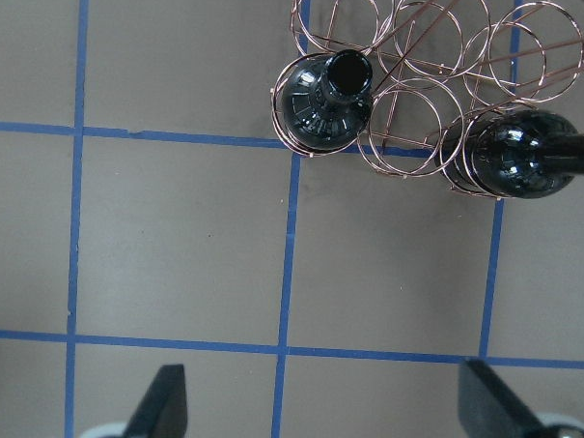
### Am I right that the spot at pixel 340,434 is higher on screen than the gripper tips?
No.

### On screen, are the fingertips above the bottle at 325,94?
No.

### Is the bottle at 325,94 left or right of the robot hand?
Relative to my fingers, the bottle at 325,94 is on my right.

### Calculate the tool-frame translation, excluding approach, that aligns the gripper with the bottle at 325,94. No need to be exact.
To line the gripper up with the bottle at 325,94 in its own frame, it should move 0.01 m right and 0.11 m up.

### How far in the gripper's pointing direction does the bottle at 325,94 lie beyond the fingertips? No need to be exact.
The bottle at 325,94 lies ahead of the gripper tips, along the gripper axis, by 0.12 m.

